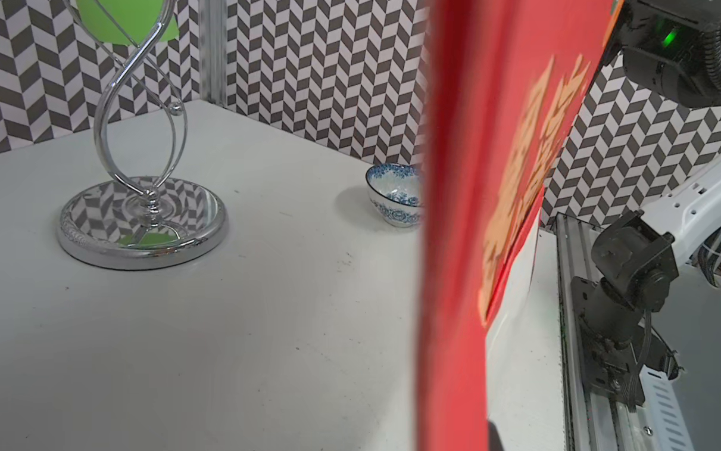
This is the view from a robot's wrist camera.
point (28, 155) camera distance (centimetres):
58.3
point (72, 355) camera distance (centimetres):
37.5
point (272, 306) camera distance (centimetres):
43.6
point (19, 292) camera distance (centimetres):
41.9
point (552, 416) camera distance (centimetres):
37.4
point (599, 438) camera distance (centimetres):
35.8
